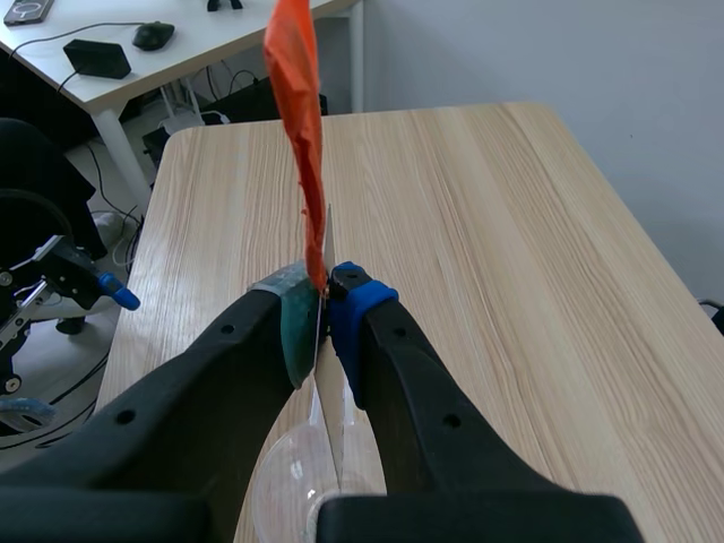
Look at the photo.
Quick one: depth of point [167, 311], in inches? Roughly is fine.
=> 18 inches
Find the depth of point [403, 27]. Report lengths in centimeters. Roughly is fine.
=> 112 centimeters
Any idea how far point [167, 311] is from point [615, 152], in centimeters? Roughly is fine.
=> 89 centimeters
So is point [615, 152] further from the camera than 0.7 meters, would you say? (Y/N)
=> Y
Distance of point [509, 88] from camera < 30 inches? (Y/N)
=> N
